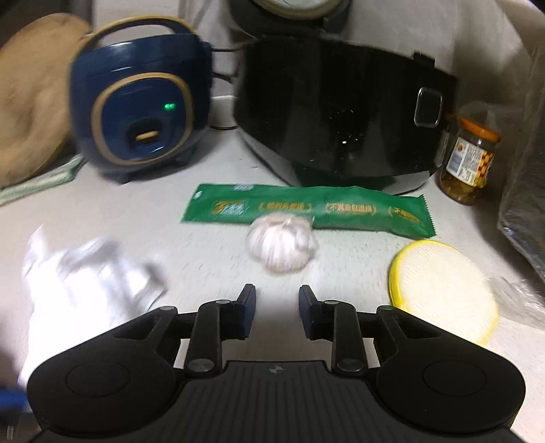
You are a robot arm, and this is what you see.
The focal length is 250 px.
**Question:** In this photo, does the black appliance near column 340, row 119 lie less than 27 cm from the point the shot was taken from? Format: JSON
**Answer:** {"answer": true}

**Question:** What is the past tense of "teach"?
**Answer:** Taught

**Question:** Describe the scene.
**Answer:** A garlic bulb sits on a light countertop in front of a green strip, with a black gripper in the foreground. Behind it are a large black appliance, a dark blue object and a small jar with an orange lid. A pale round item with a yellow-green edge lies on the right, and some crumpled white material is on the left.

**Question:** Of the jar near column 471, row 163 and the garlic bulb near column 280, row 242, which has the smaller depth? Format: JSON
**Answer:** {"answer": "garlic bulb"}

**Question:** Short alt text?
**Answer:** Garlic bulb on a cluttered counter

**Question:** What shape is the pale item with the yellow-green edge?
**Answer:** Round and flat

